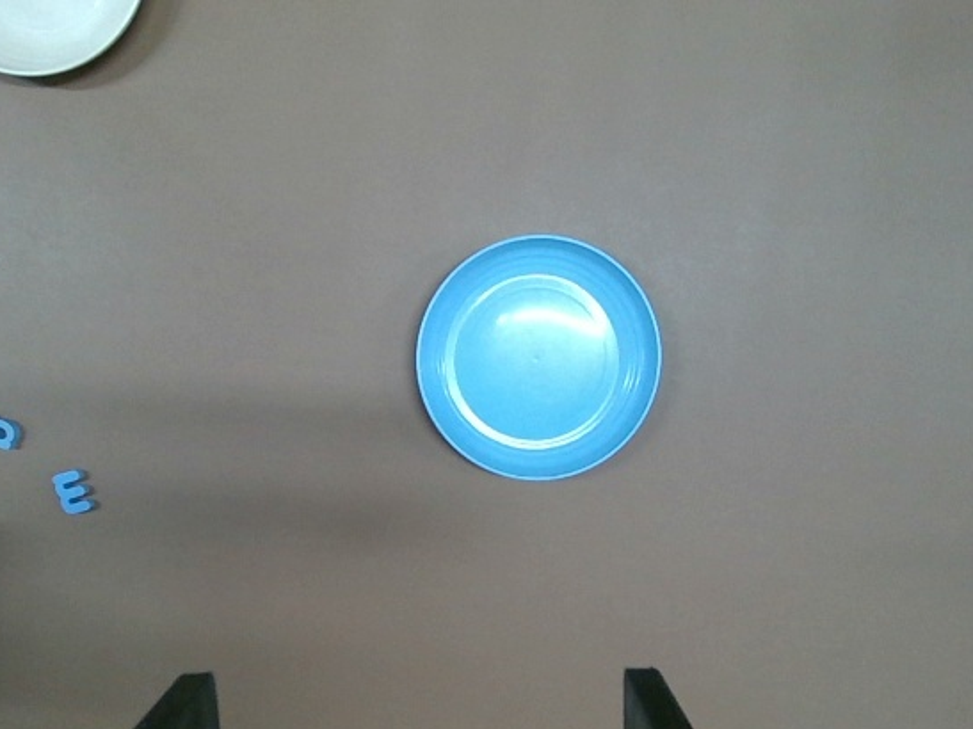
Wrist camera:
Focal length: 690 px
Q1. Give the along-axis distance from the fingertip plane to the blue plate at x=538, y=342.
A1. 41.9 centimetres

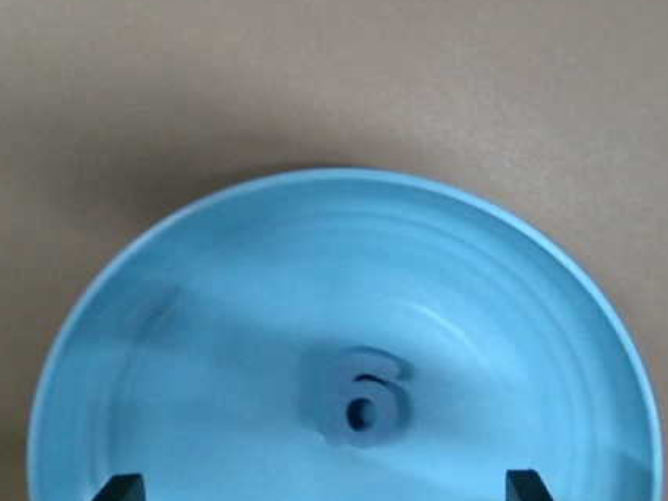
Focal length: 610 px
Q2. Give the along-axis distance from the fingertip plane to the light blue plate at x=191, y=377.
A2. 4.1 centimetres

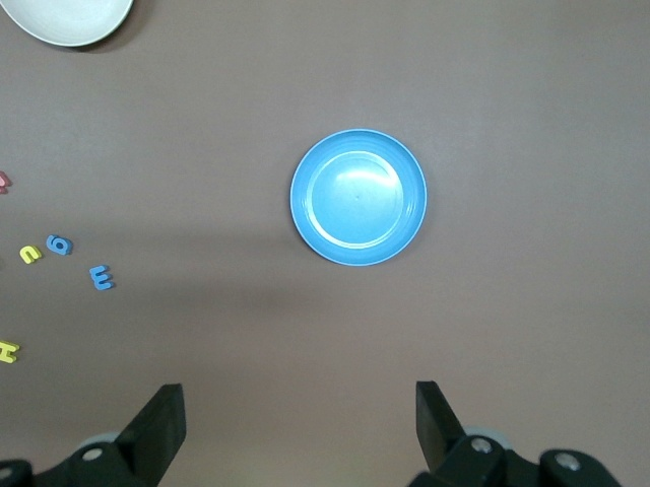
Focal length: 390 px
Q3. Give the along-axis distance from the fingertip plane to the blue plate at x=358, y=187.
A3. 43.3 centimetres

